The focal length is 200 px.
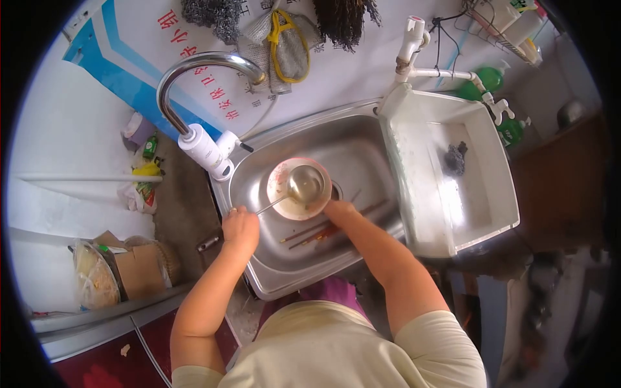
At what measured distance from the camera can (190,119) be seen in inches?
12.80

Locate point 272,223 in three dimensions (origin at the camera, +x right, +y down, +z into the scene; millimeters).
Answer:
(-121, 56, 585)

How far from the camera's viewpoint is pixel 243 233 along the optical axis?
347mm

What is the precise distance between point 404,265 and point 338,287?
12.95 inches

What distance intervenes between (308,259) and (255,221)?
21.0 centimetres

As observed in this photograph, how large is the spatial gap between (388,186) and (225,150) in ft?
1.603

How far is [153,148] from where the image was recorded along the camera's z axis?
1.261 m

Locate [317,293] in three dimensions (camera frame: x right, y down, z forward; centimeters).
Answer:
(1.1, 25.3, 52.9)

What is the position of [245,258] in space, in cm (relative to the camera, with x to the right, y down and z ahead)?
(-12.2, 9.5, 33.5)

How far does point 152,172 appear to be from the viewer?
1.157m

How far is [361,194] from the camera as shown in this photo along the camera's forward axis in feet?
2.082

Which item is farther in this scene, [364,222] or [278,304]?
[278,304]

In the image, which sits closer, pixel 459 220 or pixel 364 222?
pixel 364 222

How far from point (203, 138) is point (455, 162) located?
593 millimetres

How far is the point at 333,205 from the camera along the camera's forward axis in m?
0.513

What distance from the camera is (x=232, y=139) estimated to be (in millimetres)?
374

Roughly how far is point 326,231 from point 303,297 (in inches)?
8.23

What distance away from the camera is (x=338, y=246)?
57.7 centimetres

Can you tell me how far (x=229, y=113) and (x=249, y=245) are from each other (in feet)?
0.932

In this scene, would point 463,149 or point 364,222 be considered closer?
point 364,222

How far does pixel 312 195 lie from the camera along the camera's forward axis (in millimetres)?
573
